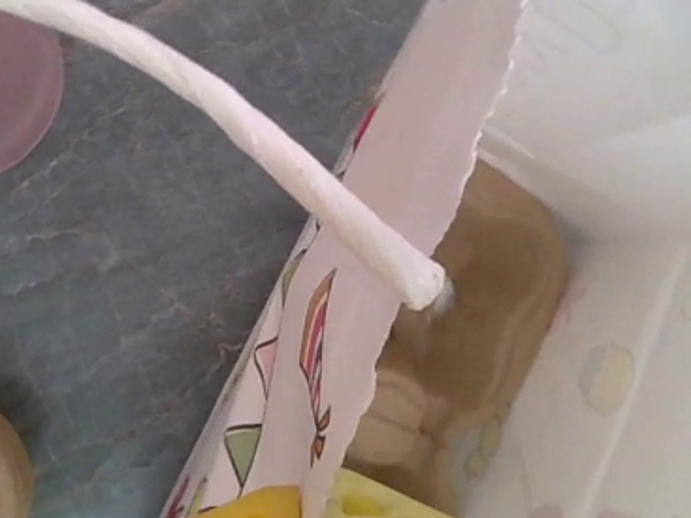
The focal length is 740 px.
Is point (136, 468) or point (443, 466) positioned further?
point (136, 468)

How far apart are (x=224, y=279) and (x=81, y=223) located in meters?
0.072

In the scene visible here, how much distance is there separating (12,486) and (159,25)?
219 mm

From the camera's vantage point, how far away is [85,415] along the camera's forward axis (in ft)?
1.085

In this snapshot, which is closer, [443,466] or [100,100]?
[443,466]

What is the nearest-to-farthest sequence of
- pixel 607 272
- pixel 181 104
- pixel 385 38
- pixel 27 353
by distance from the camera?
pixel 607 272 < pixel 27 353 < pixel 181 104 < pixel 385 38

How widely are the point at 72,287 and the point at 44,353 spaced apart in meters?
0.032

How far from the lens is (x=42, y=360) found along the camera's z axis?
329 mm

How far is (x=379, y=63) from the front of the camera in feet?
1.238

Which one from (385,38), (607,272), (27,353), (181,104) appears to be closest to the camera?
(607,272)

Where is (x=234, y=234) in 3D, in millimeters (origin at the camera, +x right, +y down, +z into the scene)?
(-53, -12, 353)

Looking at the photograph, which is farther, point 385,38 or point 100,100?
point 385,38

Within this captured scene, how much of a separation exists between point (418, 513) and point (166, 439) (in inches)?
10.96

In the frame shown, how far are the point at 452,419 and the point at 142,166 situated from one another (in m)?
0.184

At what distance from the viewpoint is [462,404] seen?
0.914 feet

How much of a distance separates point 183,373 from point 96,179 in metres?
0.100

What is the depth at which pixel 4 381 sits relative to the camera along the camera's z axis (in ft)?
1.066

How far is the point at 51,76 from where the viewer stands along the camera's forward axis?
1.052ft

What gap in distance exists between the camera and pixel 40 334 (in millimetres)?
330

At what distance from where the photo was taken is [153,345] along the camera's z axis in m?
0.340

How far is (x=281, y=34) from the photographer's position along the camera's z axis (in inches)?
14.49

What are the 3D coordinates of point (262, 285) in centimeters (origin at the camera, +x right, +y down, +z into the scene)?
(-4.0, 1.2, 35.3)

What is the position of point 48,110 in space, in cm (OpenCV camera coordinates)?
(-13.5, -6.8, 32.8)
